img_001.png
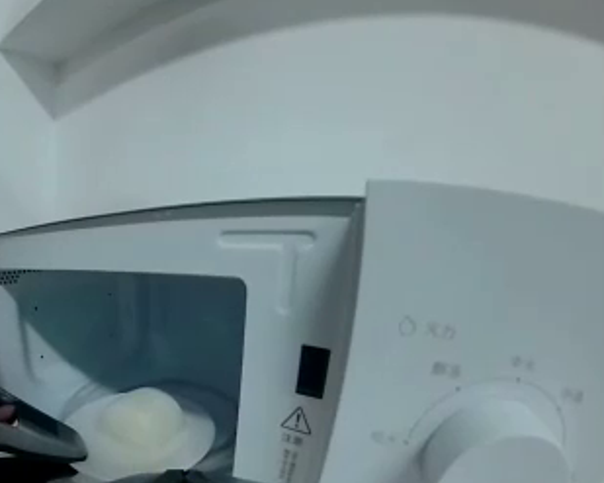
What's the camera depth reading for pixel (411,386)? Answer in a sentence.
The depth is 7.5 centimetres.
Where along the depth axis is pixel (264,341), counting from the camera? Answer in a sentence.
That's 11.5 centimetres.
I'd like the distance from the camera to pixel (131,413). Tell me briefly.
Roughly 20.4 centimetres from the viewpoint.
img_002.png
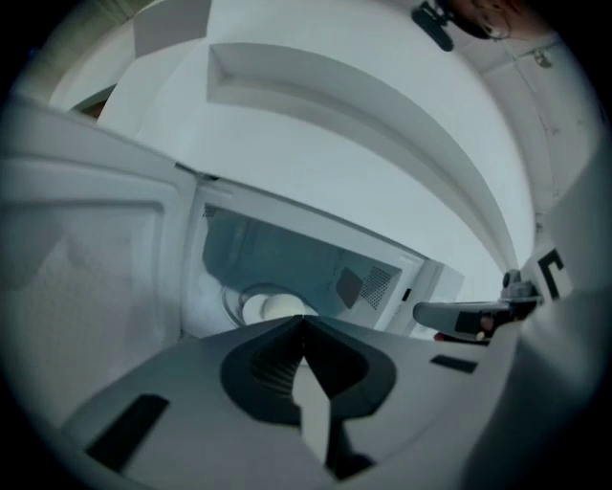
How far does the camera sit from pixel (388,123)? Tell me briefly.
Looks like 41.7 centimetres.
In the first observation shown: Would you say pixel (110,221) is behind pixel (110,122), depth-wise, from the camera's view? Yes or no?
no
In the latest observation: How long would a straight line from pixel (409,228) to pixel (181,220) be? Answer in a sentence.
My estimate is 66.7 centimetres.
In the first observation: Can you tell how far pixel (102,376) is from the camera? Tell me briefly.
30.5 centimetres, roughly.
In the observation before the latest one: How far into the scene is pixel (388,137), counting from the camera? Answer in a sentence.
The camera is 39.7 centimetres from pixel (388,137).
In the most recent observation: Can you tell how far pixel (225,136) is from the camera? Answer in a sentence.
It's 36.6 centimetres away.
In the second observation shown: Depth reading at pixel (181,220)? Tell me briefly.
11.9 centimetres.
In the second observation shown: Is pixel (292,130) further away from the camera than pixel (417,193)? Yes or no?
no
